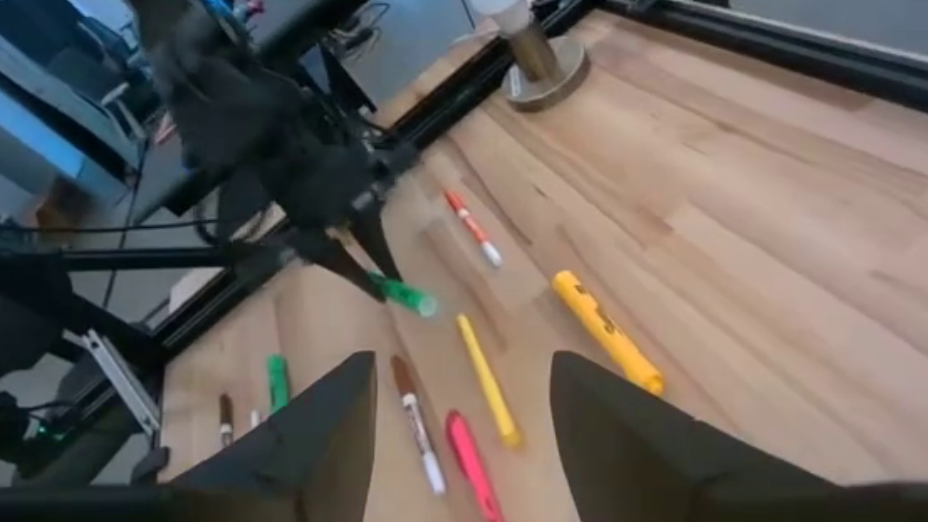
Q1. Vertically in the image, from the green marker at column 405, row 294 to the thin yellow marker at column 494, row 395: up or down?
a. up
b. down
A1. b

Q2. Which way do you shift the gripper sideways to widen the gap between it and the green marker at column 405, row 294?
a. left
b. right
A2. b

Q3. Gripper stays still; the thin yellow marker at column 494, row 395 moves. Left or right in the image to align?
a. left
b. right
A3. a

